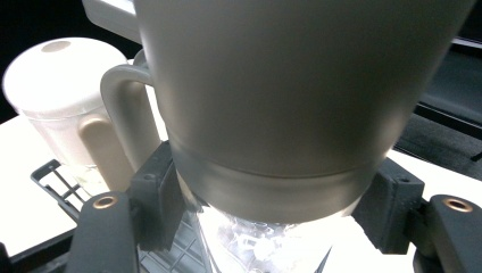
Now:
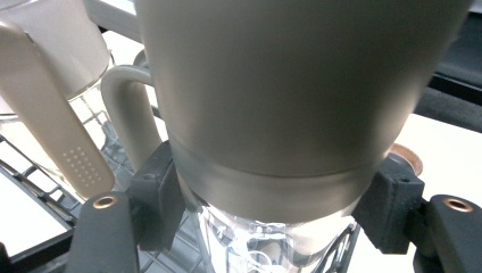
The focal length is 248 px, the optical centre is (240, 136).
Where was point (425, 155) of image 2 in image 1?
hidden
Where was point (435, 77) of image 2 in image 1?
[420, 107]
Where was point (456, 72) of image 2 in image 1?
[439, 103]
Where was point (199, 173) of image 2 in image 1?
on the gripper
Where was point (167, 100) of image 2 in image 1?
on the gripper
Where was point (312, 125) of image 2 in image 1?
on the gripper
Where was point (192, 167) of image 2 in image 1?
on the gripper
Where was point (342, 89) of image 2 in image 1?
on the gripper
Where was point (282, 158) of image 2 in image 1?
on the gripper
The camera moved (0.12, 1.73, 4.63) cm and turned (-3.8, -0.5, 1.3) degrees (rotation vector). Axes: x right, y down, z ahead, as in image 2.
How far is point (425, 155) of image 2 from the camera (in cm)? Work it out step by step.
Match in image 1: hidden, so can't triangulate
Depth by eye: about 26.9 cm
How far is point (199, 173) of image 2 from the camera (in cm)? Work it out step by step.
Match in image 1: it moves with the camera, so can't triangulate
Depth by eye: about 5.9 cm
